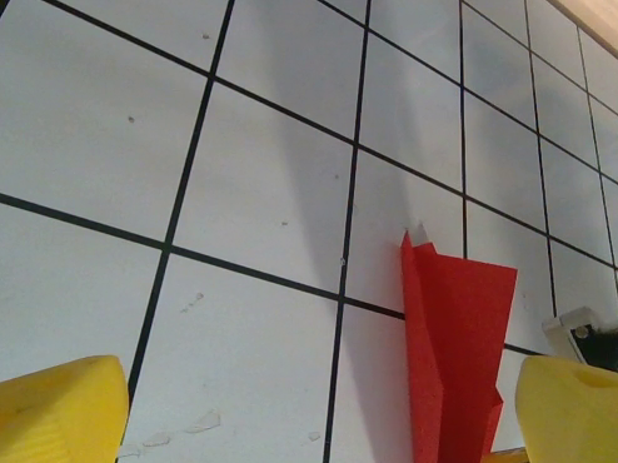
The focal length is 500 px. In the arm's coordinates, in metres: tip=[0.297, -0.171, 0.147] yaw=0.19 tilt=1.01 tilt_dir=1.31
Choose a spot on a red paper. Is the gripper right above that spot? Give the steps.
Red paper: pixel (458, 300)
Spot straight below the gripper: (122, 395)
Offset right in the picture ~ 0.171 m
Offset up in the picture ~ 0.054 m
Picture right, in the arm's axes = (cos(yaw), sin(yaw)) = (cos(0.19), sin(0.19)) = (0.982, 0.189)
Picture up, in the arm's axes = (-sin(yaw), cos(yaw)) = (-0.189, 0.982)
Move = offset right * picture right + offset up * picture up = 0.171 * (0.982, 0.189) + 0.054 * (-0.189, 0.982) = (0.158, 0.085) m
New position = tip + move = (0.297, -0.171) + (0.158, 0.085) = (0.455, -0.086) m
Distance to move = sqrt(0.158**2 + 0.085**2) = 0.179 m
Lined up (within 0.02 m)? 0.179 >= 0.02, so no
